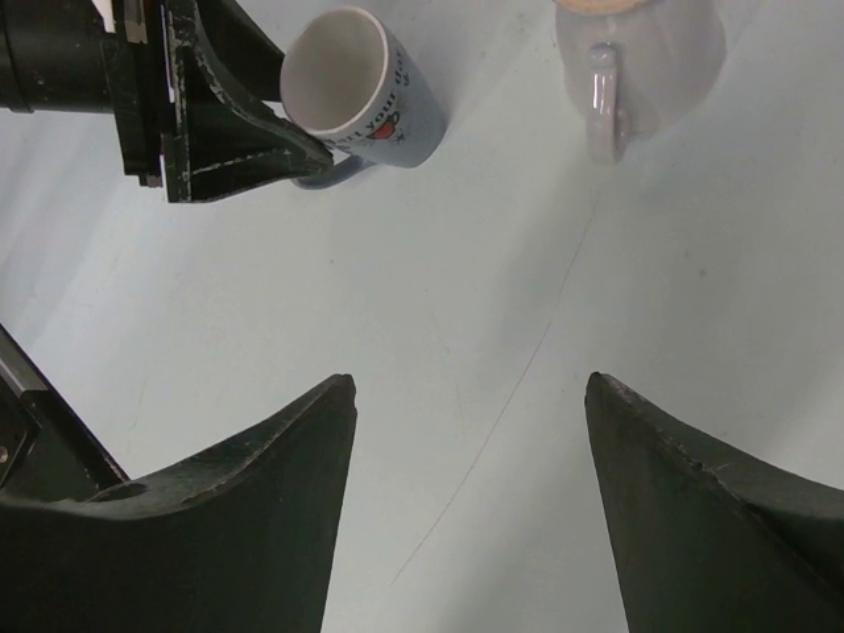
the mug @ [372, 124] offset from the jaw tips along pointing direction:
7.3 inches
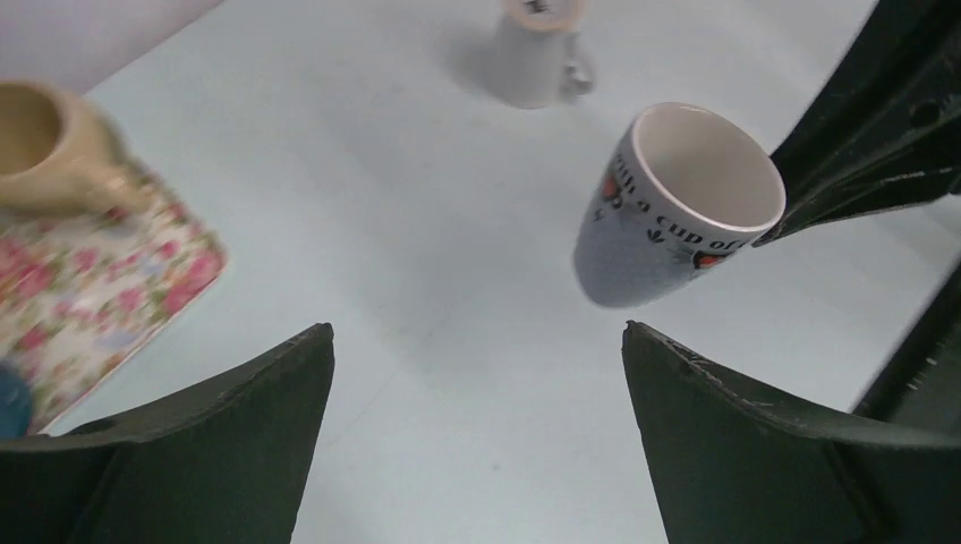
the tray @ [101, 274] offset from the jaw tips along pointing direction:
7.1 inches
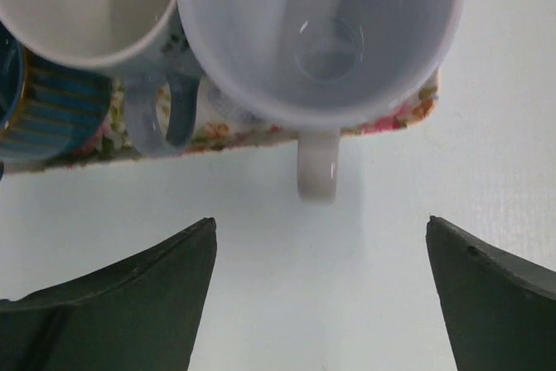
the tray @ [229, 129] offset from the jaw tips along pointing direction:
2.9 inches
